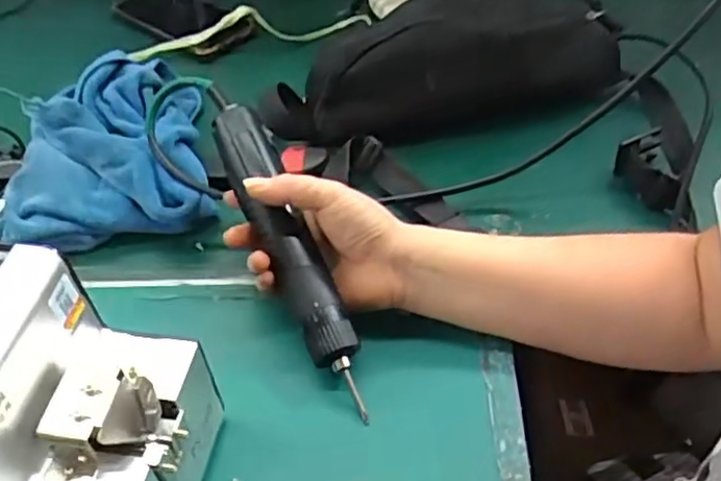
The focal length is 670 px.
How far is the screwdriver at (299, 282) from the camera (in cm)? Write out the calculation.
Opposite edges: (229, 106), (365, 423)
True size across the line of sight ≈ 23.5 cm
Size in pixels = √((365 - 229)² + (423 - 106)²) = 345 px
Depth = focal length × true size / size in pixels = 670 × 23.5 / 345 = 45.6 cm
